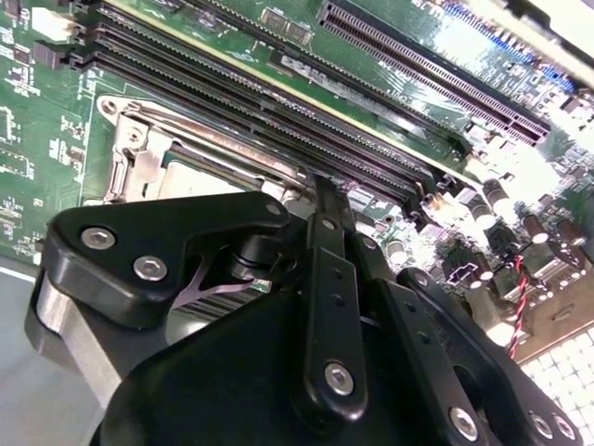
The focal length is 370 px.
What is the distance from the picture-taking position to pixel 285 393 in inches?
2.51

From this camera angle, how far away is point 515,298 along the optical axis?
17.4 cm

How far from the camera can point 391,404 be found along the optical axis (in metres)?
0.071

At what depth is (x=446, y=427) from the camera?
62 mm

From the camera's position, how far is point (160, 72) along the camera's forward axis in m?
0.132

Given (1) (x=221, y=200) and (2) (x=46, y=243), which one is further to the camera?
(1) (x=221, y=200)

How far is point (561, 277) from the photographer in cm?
16.5

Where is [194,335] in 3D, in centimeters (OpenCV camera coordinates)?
(-1.9, 2.1, 6.8)

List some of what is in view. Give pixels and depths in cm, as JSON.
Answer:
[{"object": "cpu", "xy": [200, 181], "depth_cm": 15.4}, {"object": "cover", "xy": [138, 163], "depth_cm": 15.0}]

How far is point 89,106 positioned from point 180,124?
3.7cm

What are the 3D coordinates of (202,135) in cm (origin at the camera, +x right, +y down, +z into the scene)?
(-3.7, -3.4, 14.5)

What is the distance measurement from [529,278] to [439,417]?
13.4 centimetres

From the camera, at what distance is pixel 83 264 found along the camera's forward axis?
0.067 meters

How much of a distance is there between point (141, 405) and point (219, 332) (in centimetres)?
2.0

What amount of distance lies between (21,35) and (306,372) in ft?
0.489

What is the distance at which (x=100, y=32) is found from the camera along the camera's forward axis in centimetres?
12.1

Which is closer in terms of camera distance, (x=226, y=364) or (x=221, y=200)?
(x=226, y=364)

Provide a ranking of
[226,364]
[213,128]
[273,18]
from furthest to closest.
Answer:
[213,128] → [273,18] → [226,364]
